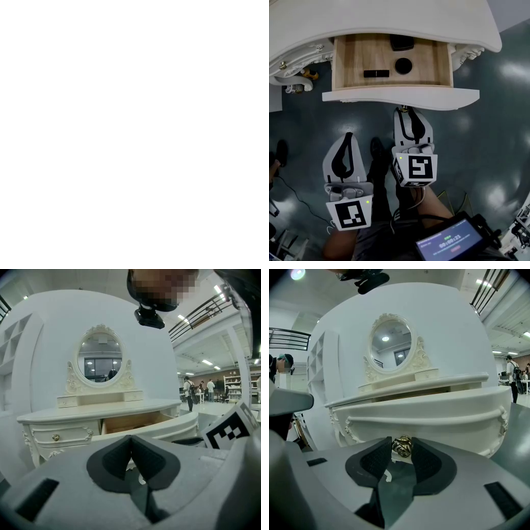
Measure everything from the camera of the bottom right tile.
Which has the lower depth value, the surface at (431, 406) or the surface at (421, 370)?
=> the surface at (431, 406)
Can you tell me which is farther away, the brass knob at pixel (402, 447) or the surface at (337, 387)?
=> the surface at (337, 387)
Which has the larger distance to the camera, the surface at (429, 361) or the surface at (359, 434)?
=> the surface at (429, 361)
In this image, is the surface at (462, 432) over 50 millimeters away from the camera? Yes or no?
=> yes
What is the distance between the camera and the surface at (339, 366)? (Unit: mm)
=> 887 millimeters
